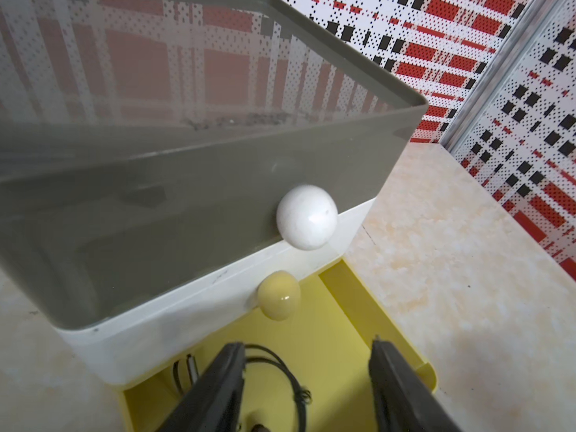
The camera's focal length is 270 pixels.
Does the width of the white knob exceed 0.011 meters? Format: JSON -> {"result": true}
distance from camera to the white knob in m? Format: JSON -> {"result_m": 0.114}
